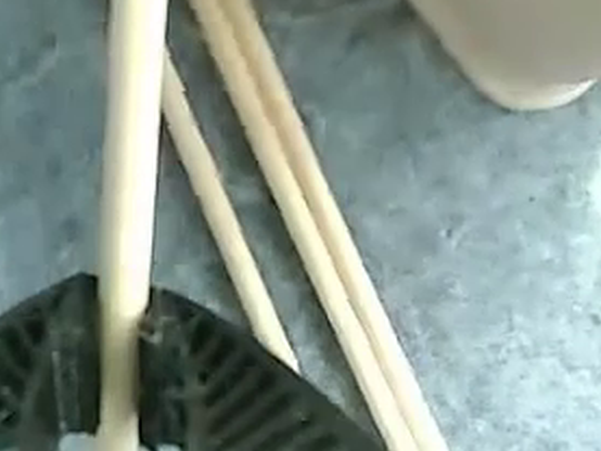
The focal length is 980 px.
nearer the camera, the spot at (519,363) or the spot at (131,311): the spot at (131,311)
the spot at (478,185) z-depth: 223 millimetres
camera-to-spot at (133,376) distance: 124 millimetres
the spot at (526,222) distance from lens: 226 millimetres
